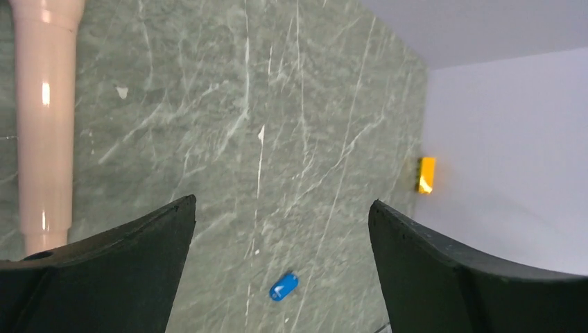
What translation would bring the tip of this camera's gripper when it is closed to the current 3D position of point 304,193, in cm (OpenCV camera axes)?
(2.4, 2.3, 33.6)

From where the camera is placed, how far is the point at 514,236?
28.86 inches

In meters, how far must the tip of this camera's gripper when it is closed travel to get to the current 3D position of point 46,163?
0.19

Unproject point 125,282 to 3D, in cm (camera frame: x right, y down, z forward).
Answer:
(-5.0, 3.4, 8.8)

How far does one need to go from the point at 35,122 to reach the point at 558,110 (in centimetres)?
94.0

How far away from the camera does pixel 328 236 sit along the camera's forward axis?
0.54 m

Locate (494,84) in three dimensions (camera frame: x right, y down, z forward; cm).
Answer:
(52.7, -21.9, 77.8)

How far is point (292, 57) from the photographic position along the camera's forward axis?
444mm

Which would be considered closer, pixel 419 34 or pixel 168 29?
pixel 168 29

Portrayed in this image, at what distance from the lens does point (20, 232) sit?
0.23 meters

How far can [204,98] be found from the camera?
343 mm

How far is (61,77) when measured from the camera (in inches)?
8.67

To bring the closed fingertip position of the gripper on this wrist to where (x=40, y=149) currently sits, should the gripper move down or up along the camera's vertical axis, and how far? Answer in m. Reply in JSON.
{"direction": "up", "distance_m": 0.031}

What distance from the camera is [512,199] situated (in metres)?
0.74

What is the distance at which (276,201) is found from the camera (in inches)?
17.34

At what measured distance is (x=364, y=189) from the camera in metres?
0.63

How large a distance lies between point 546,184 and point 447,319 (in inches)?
33.03

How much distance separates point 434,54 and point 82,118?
0.80 m

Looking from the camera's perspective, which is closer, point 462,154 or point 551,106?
point 551,106

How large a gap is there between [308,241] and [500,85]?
0.67 metres

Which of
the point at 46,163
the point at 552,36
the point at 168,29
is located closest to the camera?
the point at 46,163

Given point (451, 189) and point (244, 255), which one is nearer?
point (244, 255)

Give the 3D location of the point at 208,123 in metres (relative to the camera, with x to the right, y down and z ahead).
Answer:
(-0.099, -0.053, 0.349)

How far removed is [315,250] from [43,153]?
40.6 cm

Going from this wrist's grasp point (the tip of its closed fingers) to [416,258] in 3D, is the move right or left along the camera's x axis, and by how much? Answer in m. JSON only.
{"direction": "right", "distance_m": 0.043}

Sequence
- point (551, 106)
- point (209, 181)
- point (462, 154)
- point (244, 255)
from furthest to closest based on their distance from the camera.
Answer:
point (462, 154)
point (551, 106)
point (244, 255)
point (209, 181)

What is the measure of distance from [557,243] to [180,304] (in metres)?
0.81
